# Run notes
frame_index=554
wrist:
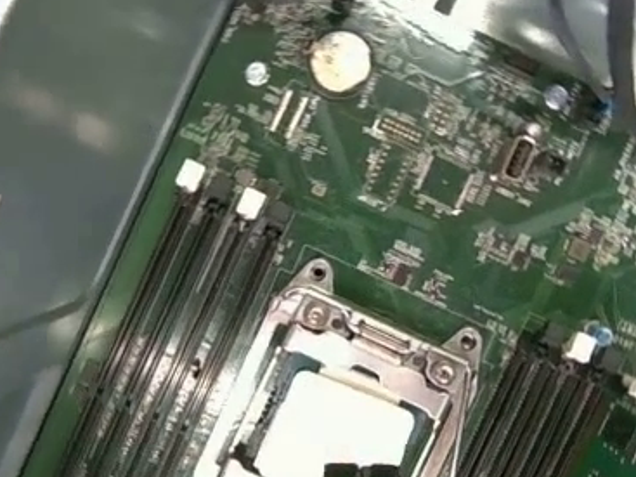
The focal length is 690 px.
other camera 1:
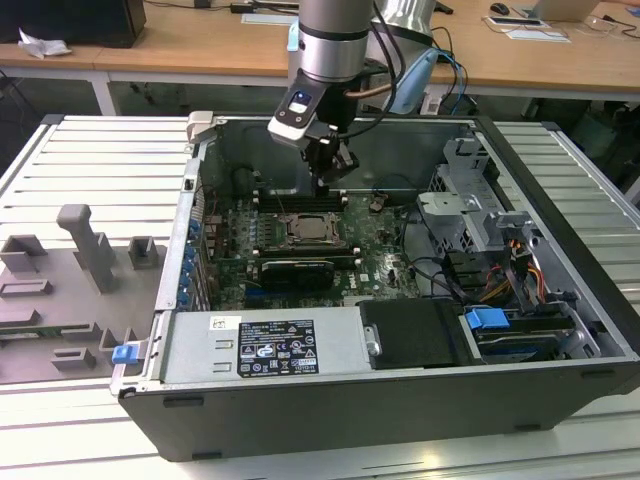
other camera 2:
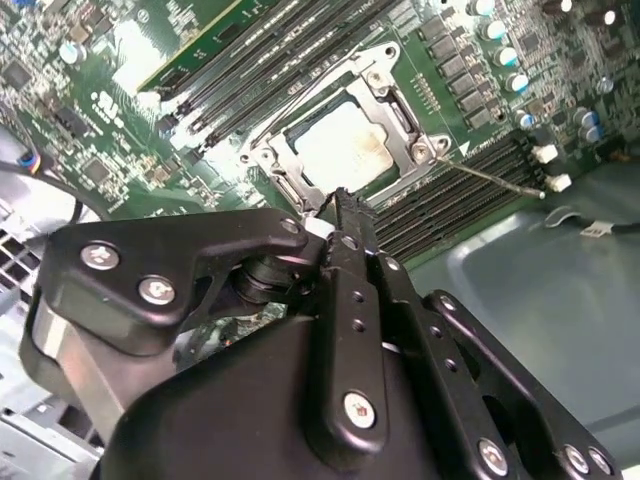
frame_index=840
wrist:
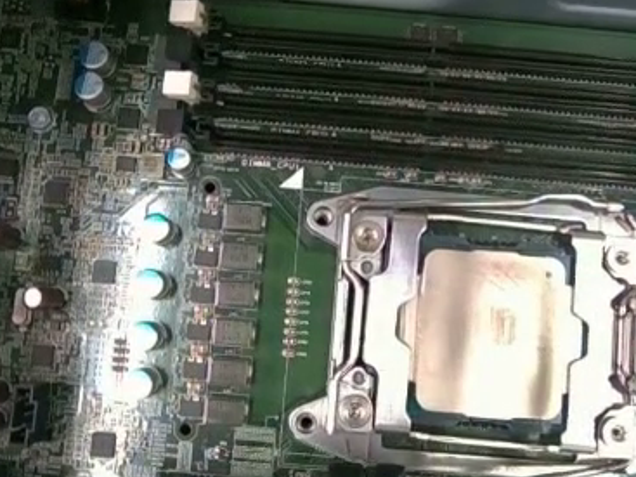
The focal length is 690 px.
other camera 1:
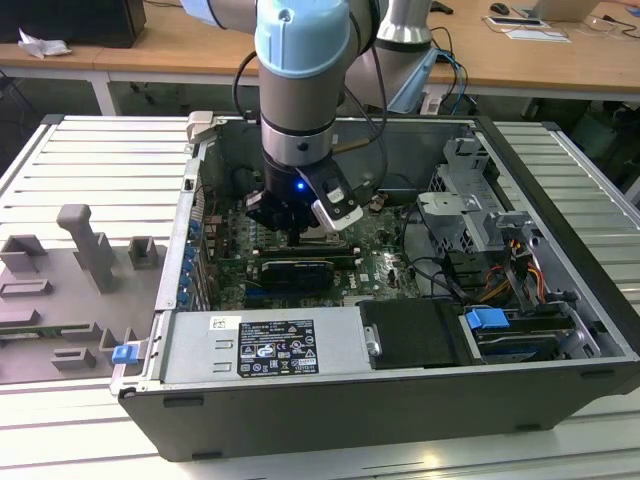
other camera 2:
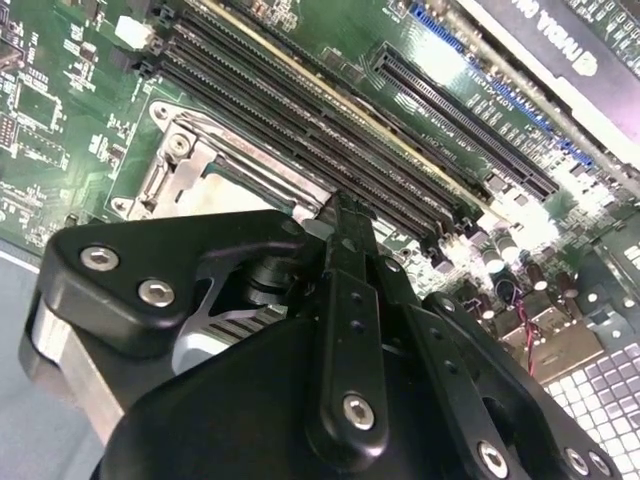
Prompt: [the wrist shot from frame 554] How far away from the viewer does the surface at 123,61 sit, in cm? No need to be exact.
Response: 16 cm

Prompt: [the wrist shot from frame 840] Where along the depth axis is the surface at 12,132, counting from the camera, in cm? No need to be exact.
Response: 19 cm

